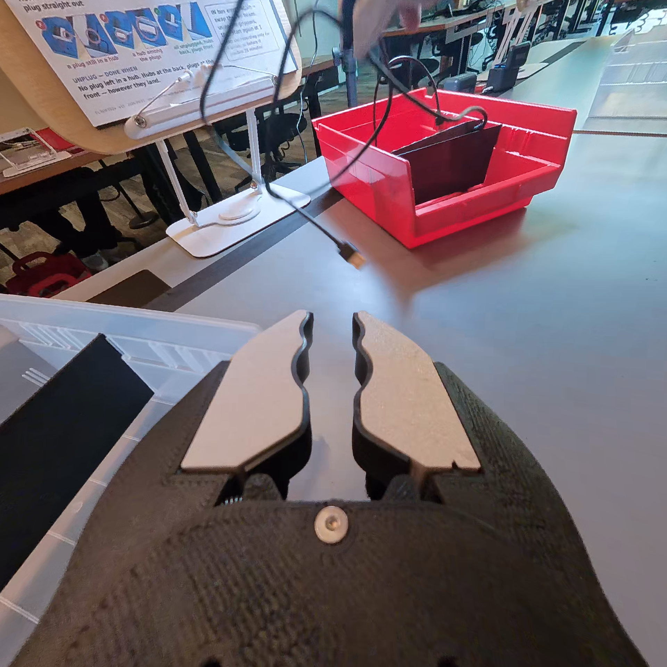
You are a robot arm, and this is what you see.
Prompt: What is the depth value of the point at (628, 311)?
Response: 246 millimeters

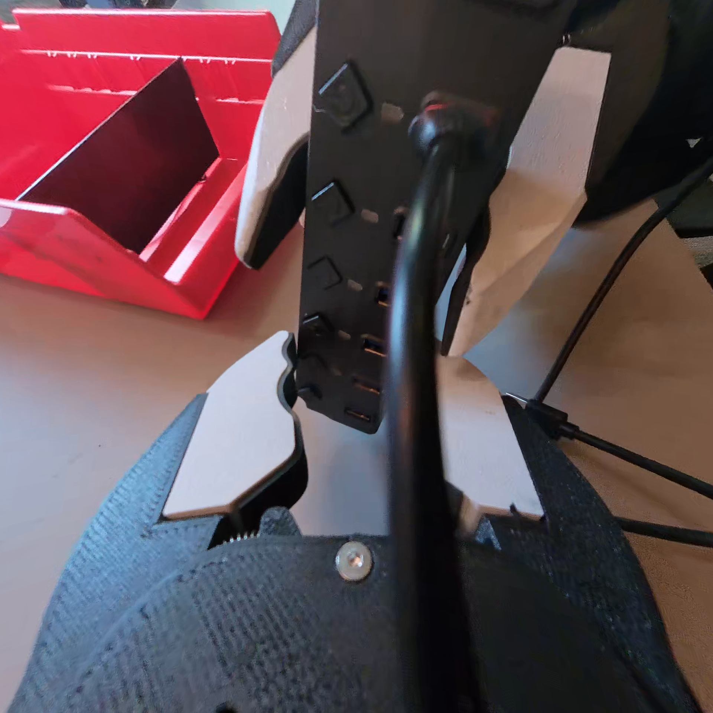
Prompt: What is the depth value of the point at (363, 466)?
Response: 172 millimeters

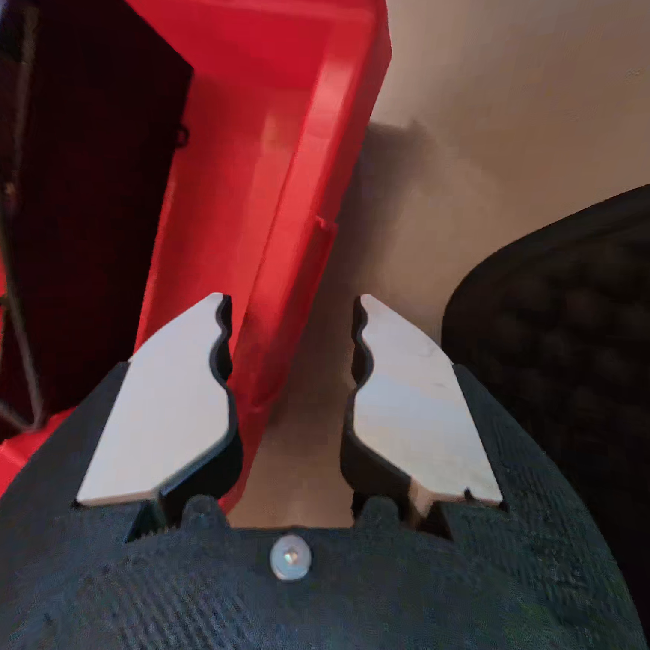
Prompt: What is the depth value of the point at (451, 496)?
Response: 65 millimeters

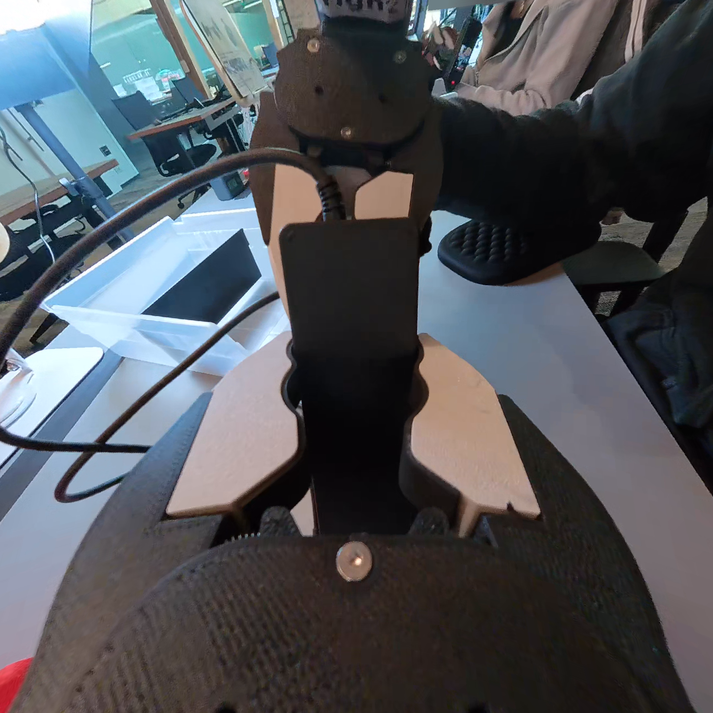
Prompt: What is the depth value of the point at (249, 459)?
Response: 71 millimeters

